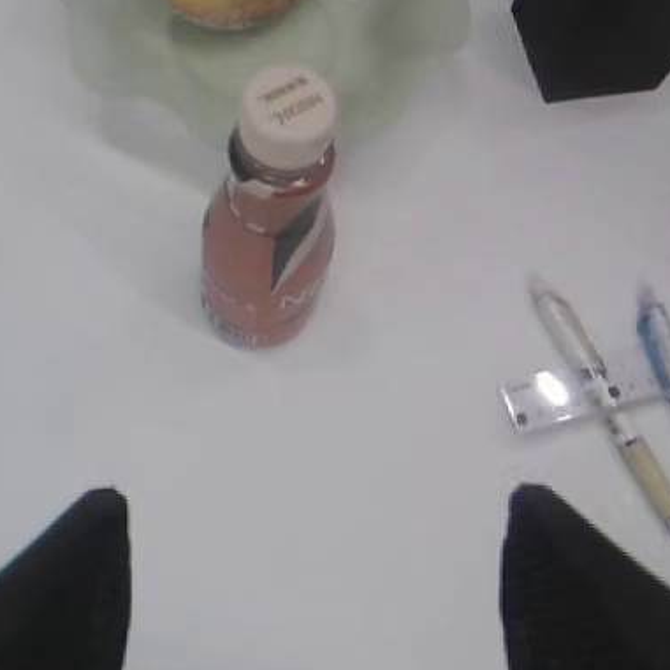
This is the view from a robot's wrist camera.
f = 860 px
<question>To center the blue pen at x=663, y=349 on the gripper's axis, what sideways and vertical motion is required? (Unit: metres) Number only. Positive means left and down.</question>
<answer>-0.177, 0.096</answer>
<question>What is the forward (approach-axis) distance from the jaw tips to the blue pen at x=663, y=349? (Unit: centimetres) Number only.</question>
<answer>30.0</answer>
